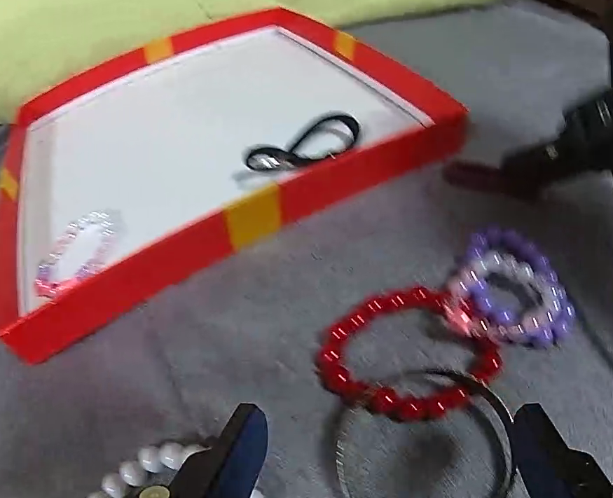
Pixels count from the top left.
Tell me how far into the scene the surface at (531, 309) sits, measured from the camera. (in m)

0.164 m

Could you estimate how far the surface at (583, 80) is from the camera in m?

0.332 m

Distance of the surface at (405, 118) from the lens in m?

0.264 m

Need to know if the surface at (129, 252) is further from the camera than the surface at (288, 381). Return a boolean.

true

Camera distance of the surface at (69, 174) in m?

0.271 m

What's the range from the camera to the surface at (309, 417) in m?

0.146 m

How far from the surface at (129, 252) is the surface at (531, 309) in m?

0.195 m

